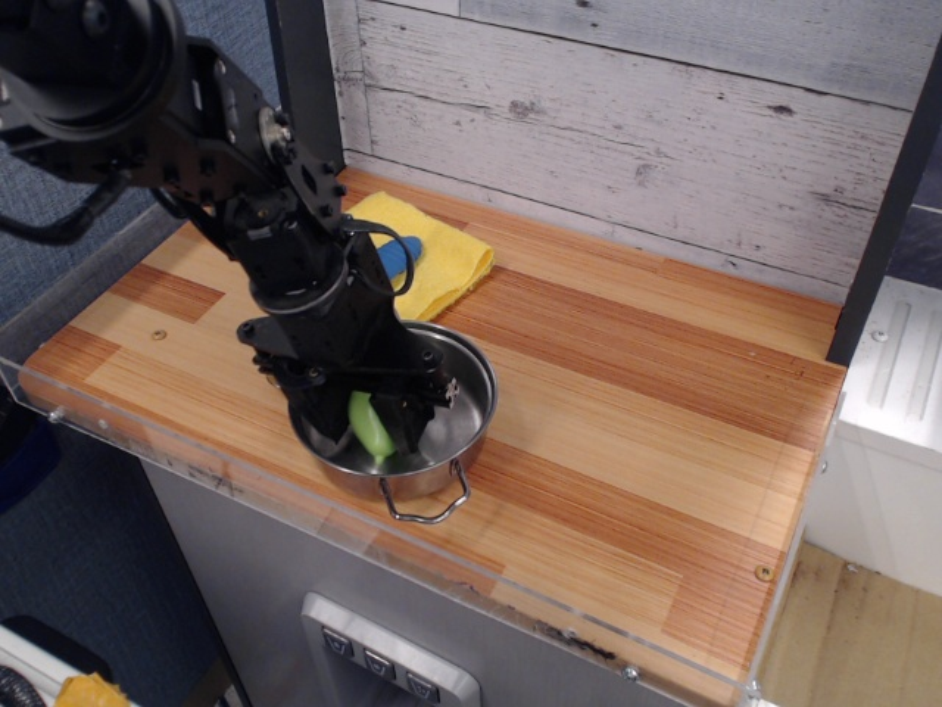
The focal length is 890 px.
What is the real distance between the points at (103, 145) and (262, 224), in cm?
10.0
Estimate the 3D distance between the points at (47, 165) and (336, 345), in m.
0.140
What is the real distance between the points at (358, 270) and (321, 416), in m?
0.088
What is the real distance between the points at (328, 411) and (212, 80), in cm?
19.7
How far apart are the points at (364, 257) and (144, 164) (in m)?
0.125
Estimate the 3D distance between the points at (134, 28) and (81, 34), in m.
0.018
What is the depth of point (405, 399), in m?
0.385
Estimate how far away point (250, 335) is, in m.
0.403
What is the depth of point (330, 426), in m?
0.434
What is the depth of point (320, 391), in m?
0.420
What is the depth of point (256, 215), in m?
0.328
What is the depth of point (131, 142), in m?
0.243
